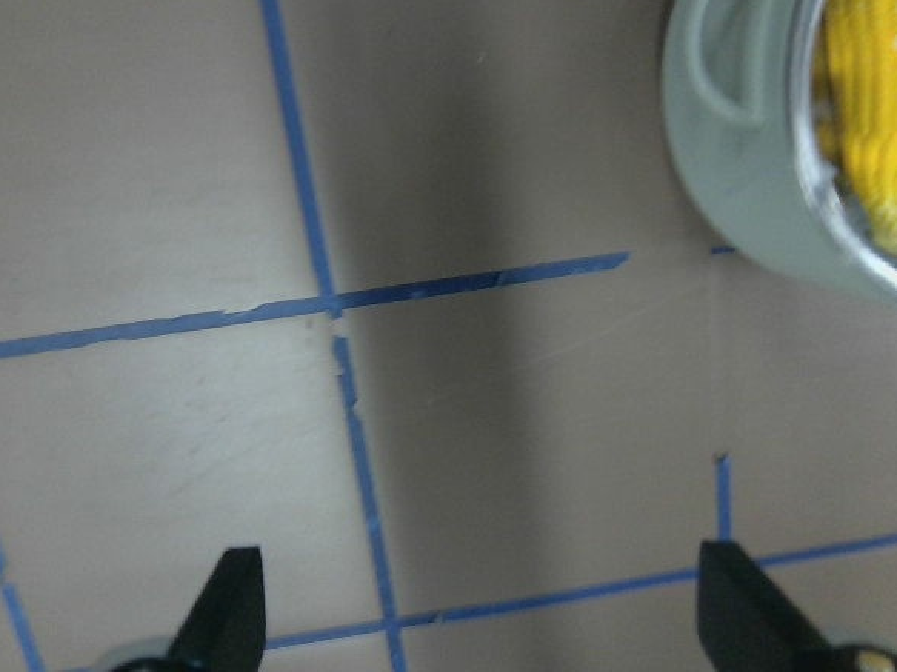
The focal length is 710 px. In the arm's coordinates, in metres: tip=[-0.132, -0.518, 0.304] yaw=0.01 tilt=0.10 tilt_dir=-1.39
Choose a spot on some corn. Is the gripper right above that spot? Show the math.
Corn: pixel (865, 25)
Spot straight below the gripper: (433, 295)
Gap right in the image ≈ 0.195 m
Gap up in the image ≈ 0.143 m
Image right, in the arm's axes = (cos(yaw), sin(yaw)) = (cos(0.01), sin(0.01)) = (1.000, 0.010)
Image up, in the arm's axes = (-sin(yaw), cos(yaw)) = (-0.010, 1.000)
Move = gap right × image right + gap up × image up = 0.195 × (1.000, 0.010) + 0.143 × (-0.010, 1.000) = (0.194, 0.145) m
Target = tip + move = (-0.132, -0.518) + (0.194, 0.145) = (0.062, -0.373) m
Length of the move = √(0.194² + 0.145²) = 0.242 m
Lined up (within 0.02 m)? 0.242 ≥ 0.02, so no
